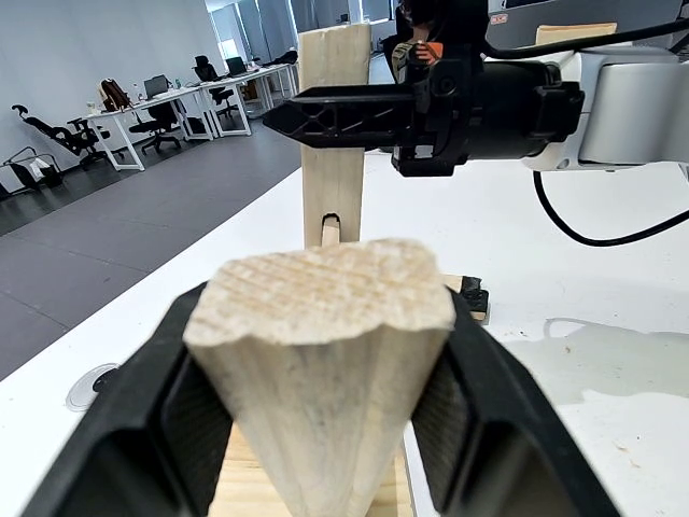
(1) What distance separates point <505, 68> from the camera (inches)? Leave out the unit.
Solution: 6.6
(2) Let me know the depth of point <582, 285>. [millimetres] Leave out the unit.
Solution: 340
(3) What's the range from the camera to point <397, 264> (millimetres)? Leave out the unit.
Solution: 68
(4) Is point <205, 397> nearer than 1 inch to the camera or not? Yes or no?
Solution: no
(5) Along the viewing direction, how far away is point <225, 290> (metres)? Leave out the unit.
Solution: 0.066
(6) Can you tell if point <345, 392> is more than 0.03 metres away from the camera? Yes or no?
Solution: yes
